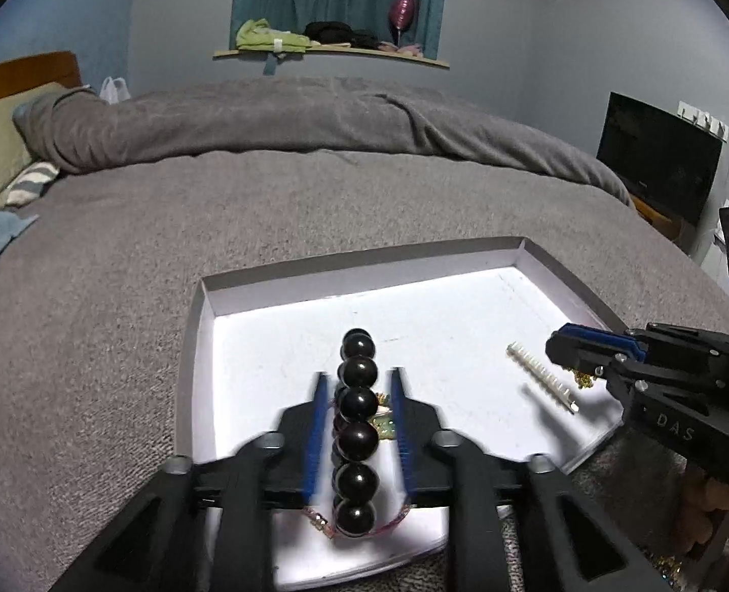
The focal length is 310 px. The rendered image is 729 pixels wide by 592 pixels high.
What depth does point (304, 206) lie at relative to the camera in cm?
36.9

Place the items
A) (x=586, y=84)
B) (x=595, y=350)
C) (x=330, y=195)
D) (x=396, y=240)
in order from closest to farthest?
(x=595, y=350) < (x=396, y=240) < (x=330, y=195) < (x=586, y=84)

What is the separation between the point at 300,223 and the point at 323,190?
10.4 cm

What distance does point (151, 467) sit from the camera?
0.119 meters

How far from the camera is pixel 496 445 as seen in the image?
0.488 ft

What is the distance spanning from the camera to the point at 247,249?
11.22 inches

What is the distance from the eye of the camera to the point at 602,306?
8.09 inches

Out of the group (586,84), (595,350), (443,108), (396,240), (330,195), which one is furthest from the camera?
(586,84)

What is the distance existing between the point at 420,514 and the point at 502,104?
271.8 cm

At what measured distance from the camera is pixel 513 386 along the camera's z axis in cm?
18.2

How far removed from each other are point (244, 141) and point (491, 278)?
1.810ft

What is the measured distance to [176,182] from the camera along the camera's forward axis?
0.427m

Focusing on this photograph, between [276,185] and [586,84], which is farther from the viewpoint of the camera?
[586,84]

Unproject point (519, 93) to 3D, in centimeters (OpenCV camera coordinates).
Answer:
(126.8, -166.9, 192.7)

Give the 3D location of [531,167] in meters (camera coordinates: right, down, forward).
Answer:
(0.417, -0.324, 0.652)

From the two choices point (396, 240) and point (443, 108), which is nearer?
point (396, 240)

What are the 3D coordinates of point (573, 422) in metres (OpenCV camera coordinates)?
(0.137, 0.081, 0.158)

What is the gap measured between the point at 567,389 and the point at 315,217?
0.995 ft

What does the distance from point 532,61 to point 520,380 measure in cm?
273.1

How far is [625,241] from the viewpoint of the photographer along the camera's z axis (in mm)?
409

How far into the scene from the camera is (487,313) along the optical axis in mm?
237

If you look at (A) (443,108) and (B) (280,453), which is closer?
(B) (280,453)

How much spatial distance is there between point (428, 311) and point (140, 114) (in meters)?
0.861
